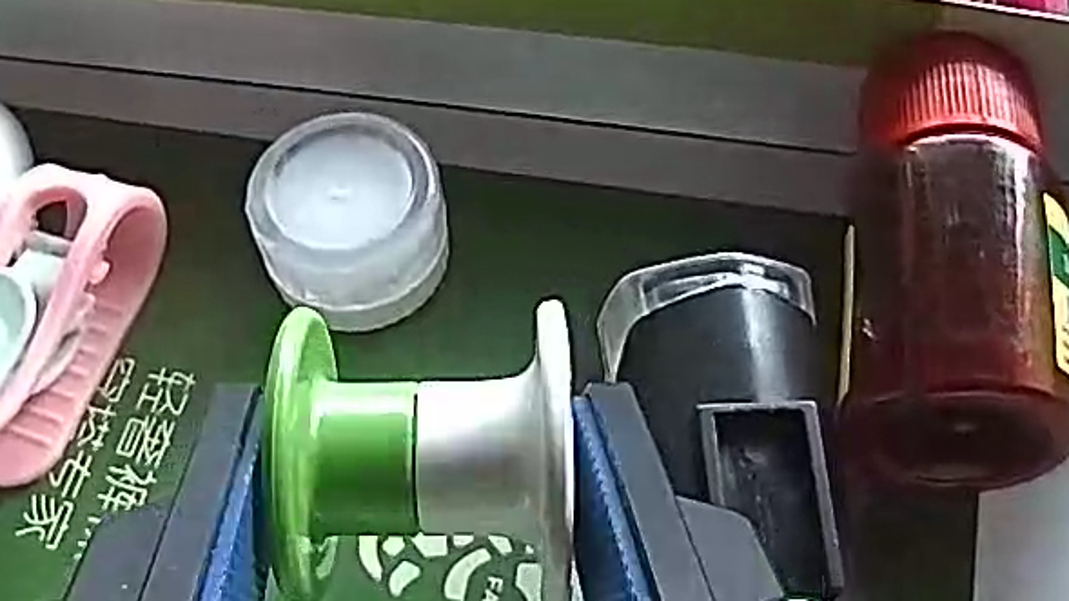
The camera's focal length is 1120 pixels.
If the black stamp slid steadily leftward across the picture while the brown bottle located at x=964, y=302 stayed put, would their side-to-side gap shrink at first?
(a) no
(b) yes
Answer:
(a) no
If we keep only the pixel columns to the right of the black stamp's center, is the brown bottle located at x=964, y=302's center kept?
(a) yes
(b) no
Answer:
(a) yes
